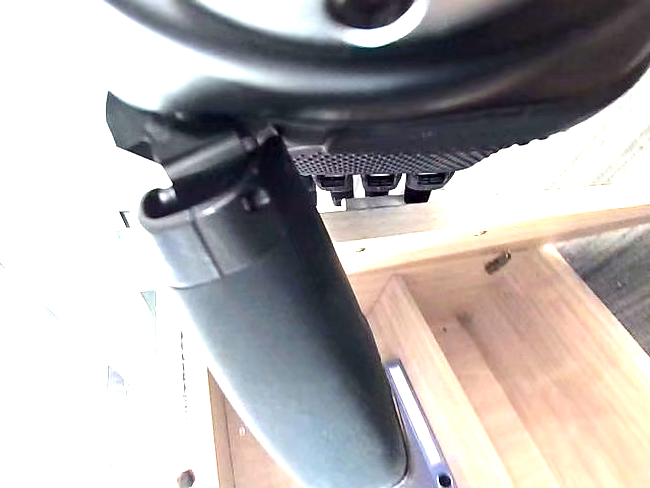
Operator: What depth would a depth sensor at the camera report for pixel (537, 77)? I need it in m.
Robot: 0.046 meters
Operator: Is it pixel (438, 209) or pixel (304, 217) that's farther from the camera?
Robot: pixel (438, 209)
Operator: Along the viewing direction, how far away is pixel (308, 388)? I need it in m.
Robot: 0.060 meters
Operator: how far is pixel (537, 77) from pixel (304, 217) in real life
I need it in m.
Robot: 0.042 meters
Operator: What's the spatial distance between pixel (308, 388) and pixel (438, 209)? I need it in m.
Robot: 0.110 meters
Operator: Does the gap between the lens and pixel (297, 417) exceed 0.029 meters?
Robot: yes
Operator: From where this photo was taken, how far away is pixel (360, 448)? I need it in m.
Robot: 0.067 meters
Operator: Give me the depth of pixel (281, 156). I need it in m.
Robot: 0.055 meters
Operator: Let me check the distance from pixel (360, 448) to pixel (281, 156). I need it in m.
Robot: 0.064 meters
